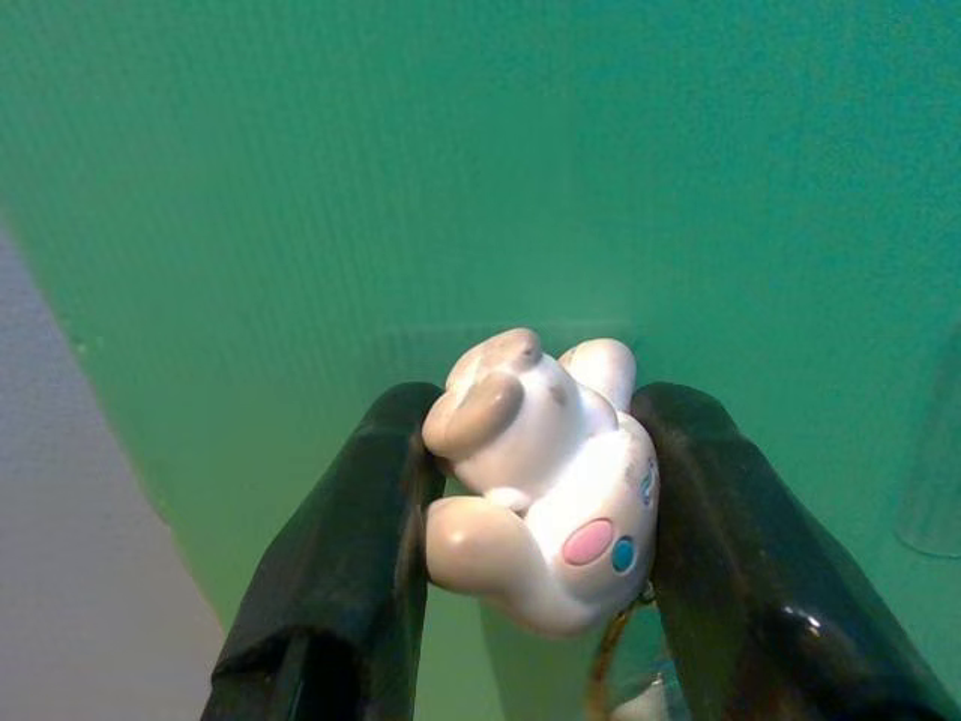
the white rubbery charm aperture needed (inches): 1.0
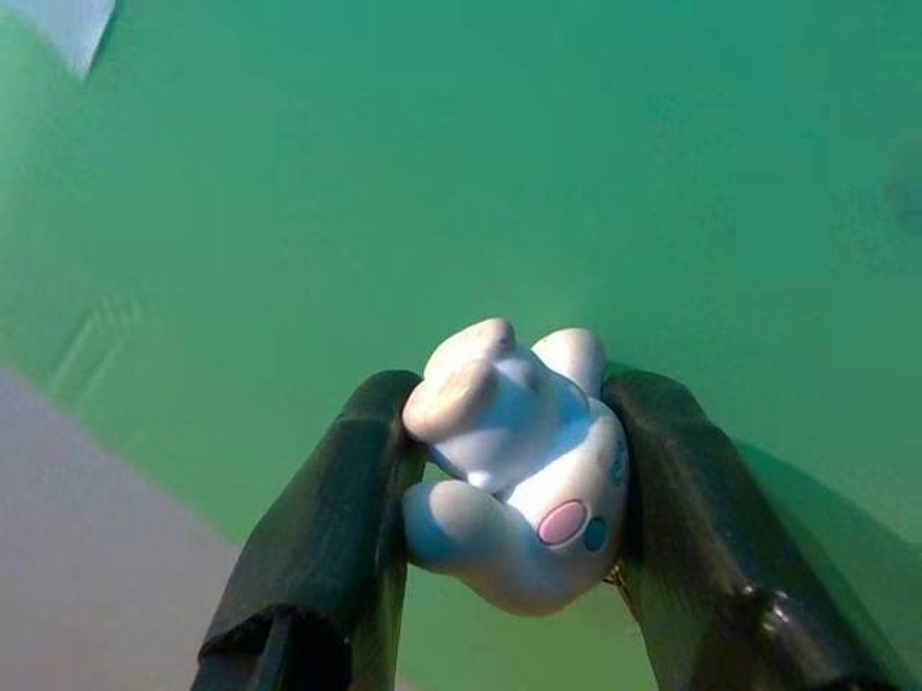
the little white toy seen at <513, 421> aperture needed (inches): 1.0
